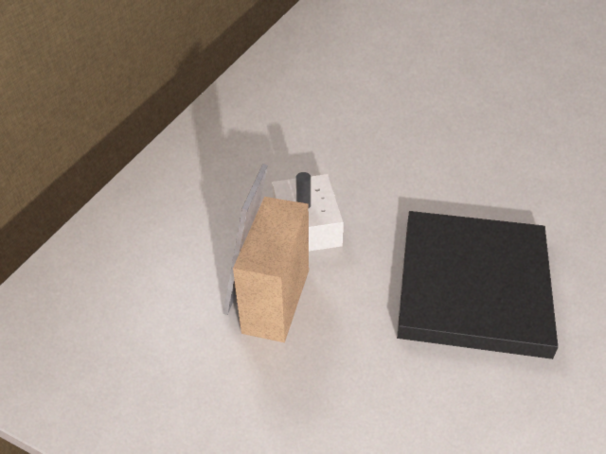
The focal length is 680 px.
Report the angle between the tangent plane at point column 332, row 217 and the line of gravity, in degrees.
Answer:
90
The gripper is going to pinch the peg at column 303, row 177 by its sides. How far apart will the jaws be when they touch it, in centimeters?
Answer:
2.1
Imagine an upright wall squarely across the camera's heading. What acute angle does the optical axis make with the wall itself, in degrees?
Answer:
44
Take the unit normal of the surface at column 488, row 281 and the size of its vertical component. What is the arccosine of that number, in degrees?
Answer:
0
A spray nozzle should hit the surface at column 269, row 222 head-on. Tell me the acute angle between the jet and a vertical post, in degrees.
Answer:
0
